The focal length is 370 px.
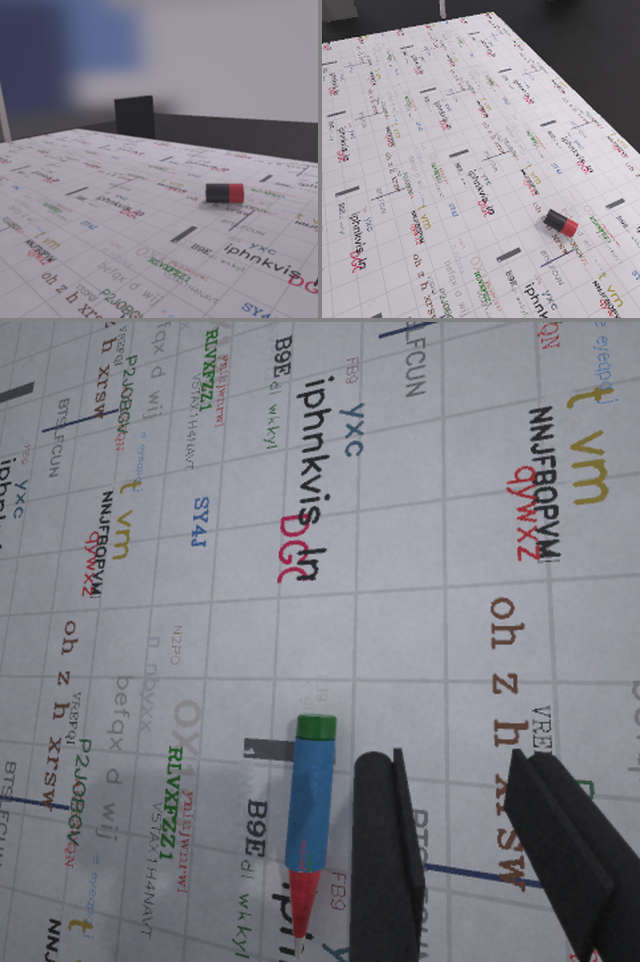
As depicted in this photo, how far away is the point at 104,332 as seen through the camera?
296 millimetres

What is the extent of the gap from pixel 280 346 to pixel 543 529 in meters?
0.193

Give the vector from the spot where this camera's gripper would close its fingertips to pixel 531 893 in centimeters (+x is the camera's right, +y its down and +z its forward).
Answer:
(5.0, 6.6, 4.8)

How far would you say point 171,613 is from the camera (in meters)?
0.231

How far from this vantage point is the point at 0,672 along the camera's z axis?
0.935ft

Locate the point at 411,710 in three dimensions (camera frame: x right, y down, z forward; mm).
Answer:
(43, 32, 166)

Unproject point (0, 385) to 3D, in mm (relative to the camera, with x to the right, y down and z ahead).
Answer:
(-268, -218, 341)

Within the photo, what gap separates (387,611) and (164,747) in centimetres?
14.8

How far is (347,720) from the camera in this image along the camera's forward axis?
17.8cm

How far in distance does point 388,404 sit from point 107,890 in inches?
12.22

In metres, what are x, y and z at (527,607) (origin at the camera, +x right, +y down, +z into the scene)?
(0.091, -0.015, 0.152)

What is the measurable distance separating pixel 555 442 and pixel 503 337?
0.211ft

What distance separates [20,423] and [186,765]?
1.035 feet

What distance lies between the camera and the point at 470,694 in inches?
6.16

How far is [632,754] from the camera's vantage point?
13.0cm

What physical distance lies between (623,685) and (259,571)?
18.1 centimetres

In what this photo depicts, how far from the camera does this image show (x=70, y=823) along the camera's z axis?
23.9 cm

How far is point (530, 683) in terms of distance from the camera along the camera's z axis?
0.148 m

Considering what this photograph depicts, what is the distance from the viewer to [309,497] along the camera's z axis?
20.4 centimetres
